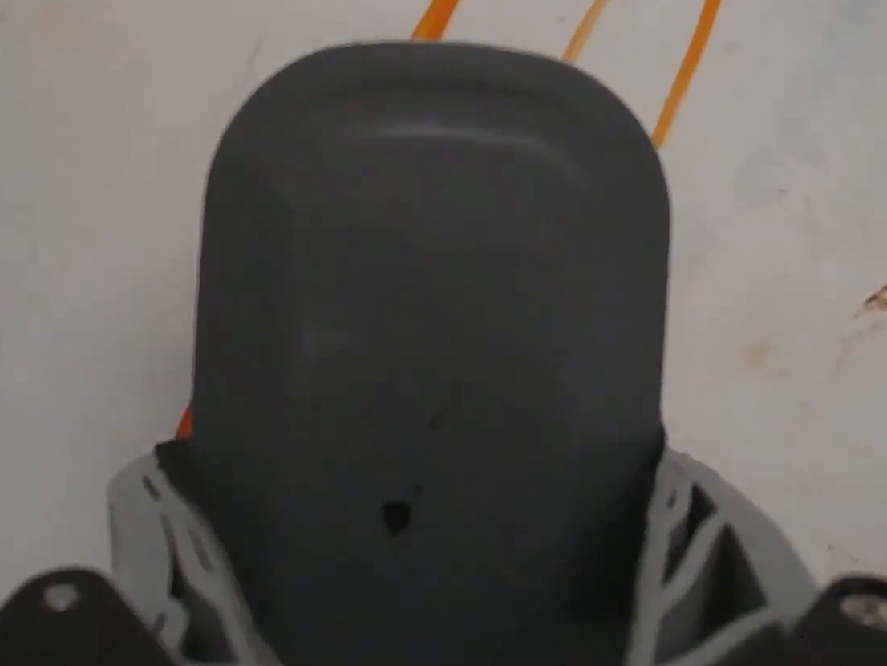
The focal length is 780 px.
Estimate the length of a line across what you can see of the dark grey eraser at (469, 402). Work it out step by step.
Actual size ≈ 6.0 cm
Edge pixels: (192, 393), (660, 409)
Size in pixels = √((660 - 192)² + (409 - 393)²) = 468 px
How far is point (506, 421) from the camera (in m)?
0.092
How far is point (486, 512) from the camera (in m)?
0.096
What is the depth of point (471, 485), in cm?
9.4
